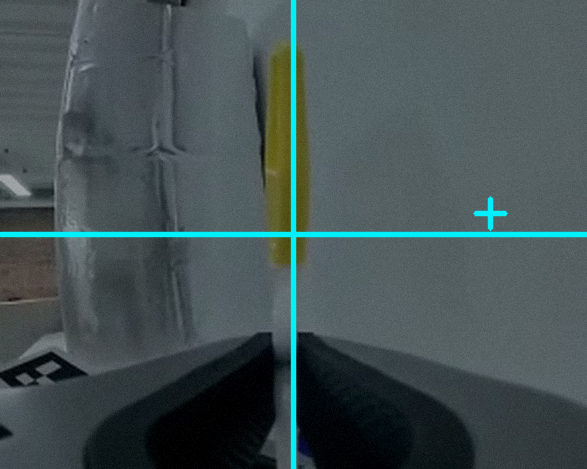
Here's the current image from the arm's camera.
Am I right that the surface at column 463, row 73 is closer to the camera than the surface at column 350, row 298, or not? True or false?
True
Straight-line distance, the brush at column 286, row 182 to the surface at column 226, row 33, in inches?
24.4 inches
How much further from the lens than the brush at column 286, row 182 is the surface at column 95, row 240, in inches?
12.0 inches
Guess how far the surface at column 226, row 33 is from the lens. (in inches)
21.9 inches
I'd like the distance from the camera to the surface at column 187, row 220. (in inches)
19.4 inches
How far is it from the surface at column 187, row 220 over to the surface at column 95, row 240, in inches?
5.9 inches
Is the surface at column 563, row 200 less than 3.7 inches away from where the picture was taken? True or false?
False
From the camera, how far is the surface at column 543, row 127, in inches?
8.6 inches
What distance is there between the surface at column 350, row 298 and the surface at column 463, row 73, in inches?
12.9 inches
